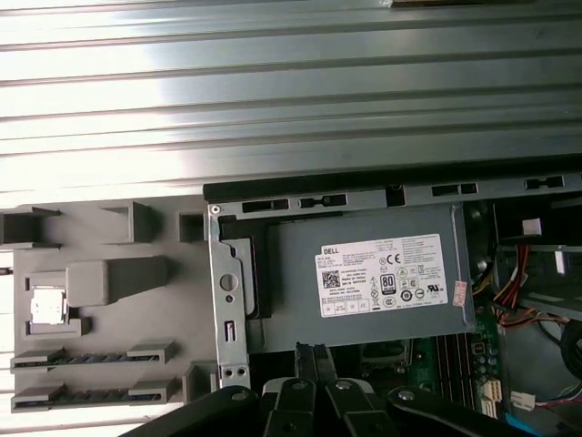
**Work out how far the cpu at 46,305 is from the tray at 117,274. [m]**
about 0.17 m

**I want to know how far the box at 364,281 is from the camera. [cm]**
about 22 cm

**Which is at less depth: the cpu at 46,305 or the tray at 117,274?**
the tray

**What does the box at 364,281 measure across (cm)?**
about 8 cm

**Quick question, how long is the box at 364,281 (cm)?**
about 12 cm

